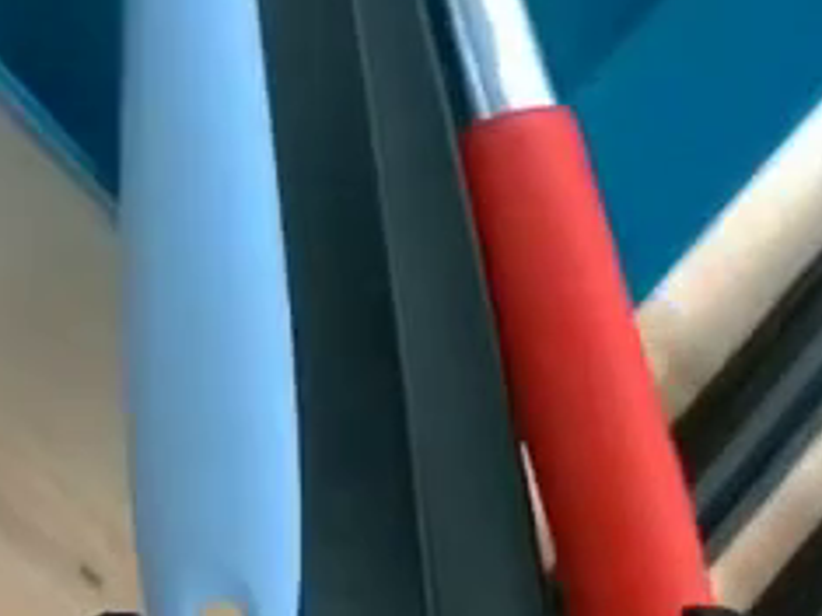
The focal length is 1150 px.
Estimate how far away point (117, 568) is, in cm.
23.2
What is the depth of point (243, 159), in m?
0.14
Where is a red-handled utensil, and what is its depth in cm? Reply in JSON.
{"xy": [585, 397], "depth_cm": 17.0}
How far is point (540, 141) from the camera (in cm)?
17.1
